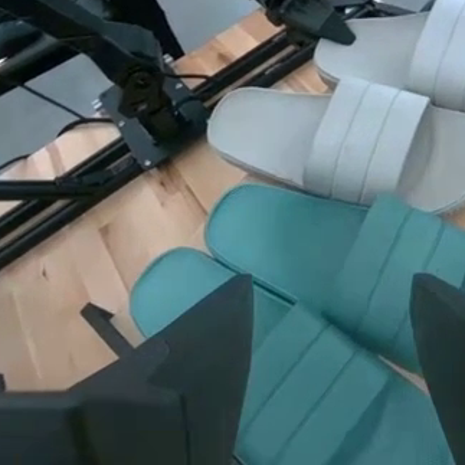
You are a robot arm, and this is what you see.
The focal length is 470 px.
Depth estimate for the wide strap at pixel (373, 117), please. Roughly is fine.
36cm.

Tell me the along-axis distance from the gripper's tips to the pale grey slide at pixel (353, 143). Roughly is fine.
25cm.

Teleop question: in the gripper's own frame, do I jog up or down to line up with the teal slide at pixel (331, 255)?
Down.

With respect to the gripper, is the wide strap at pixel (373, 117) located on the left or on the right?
Right.

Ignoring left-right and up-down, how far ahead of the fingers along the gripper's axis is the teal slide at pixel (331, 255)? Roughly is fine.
22cm.

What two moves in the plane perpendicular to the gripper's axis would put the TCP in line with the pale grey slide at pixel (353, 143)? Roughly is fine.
3cm right, then 2cm down.

